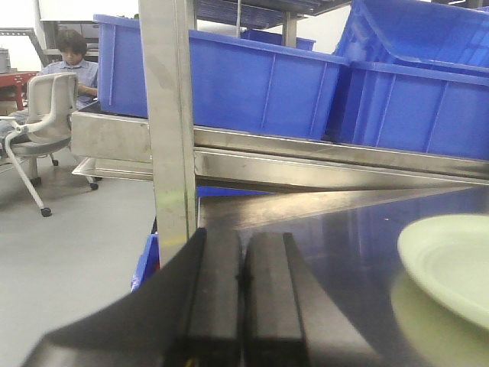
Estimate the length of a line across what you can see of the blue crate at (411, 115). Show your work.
True span: about 14.5 cm
Edges: (407, 149), (417, 68)
Apparent span = sqrt((417 - 407)^2 + (149 - 68)^2) = 82 px
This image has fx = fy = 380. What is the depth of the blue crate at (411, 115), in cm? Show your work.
Depth = focal length * true span / apparent span = 380 * 14.5 / 82 = 67.2 cm
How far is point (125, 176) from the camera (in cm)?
62.8
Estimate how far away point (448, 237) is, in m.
0.430
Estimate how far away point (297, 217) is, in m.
0.517
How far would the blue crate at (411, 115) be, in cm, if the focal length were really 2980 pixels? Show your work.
Depth = focal length * true span / apparent span = 2980 * 14.5 / 82 = 527.0 cm
